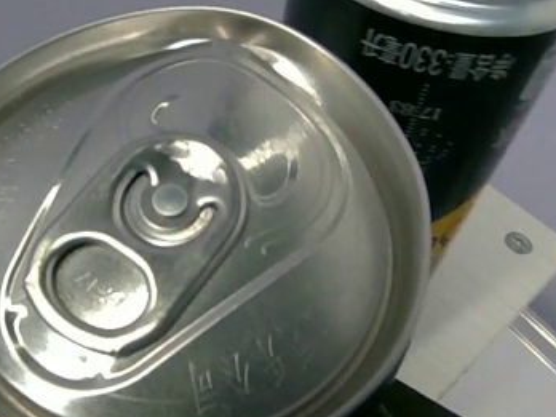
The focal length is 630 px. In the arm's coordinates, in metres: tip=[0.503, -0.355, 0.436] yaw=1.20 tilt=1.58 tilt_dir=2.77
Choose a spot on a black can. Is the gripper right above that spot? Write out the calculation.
Black can: pixel (166, 238)
Going straight down, the gripper lands at: (185, 332)
Gap right in the picture ≈ -0.007 m
Gap up in the picture ≈ -0.016 m, ignoring height (the point only appears above the landing spot because of the viewpoint)
Picture right, in the arm's axes = (cos(yaw), sin(yaw)) = (cos(1.20), sin(1.20)) = (0.362, 0.932)
Picture up, in the arm's axes = (-sin(yaw), cos(yaw)) = (-0.932, 0.362)
Move = gap right × picture right + gap up × picture up = -0.007 × (0.362, 0.932) + (-0.016) × (-0.932, 0.362) = (0.012, -0.012) m
New position = tip + move = (0.503, -0.355) + (0.012, -0.012) = (0.515, -0.367) m
Distance to move = √(0.012² + (-0.012)²) = 0.017 m
Lined up (within 0.02 m)? 0.017 < 0.02, so yes
